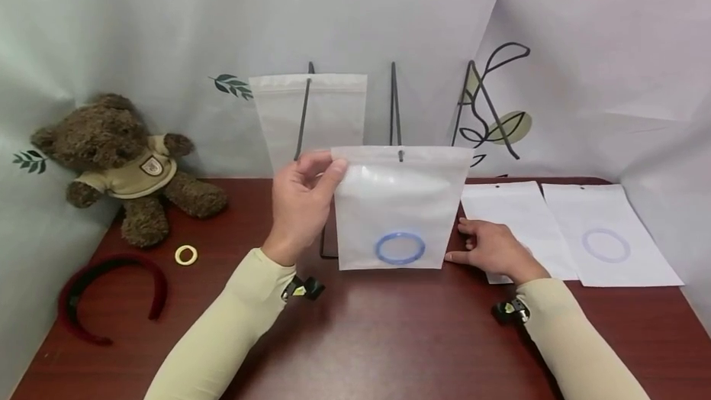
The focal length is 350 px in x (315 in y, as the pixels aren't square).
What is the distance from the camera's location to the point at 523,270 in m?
0.497

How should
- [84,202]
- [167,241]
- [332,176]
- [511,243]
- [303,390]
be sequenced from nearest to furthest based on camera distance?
[332,176] < [303,390] < [511,243] < [84,202] < [167,241]

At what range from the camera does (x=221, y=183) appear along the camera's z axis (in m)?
0.759

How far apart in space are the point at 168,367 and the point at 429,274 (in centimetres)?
40.6

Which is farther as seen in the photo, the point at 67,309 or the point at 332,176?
the point at 67,309

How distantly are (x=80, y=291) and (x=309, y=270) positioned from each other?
0.369 m

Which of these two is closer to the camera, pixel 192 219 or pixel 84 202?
pixel 84 202

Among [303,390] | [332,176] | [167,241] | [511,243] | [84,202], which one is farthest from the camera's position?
[167,241]

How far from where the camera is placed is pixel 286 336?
52.1 centimetres

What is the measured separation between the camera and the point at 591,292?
55.7 cm

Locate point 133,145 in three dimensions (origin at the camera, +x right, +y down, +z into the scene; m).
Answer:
(-0.354, -0.095, 0.565)

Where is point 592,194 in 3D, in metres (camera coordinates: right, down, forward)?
(0.462, -0.012, 0.687)

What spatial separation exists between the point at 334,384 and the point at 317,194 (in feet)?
1.000

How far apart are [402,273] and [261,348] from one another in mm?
258

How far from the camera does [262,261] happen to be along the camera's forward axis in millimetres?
389

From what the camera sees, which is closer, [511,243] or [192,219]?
[511,243]

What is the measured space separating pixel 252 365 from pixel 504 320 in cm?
38.6

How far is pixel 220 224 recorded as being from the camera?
0.677m

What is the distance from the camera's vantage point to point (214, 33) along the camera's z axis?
0.488 meters

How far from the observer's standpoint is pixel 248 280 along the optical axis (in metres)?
0.386

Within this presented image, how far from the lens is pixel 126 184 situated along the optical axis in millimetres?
614

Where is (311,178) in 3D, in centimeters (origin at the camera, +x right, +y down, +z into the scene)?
(-5.4, -2.9, 42.8)

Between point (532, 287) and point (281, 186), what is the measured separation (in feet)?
1.183
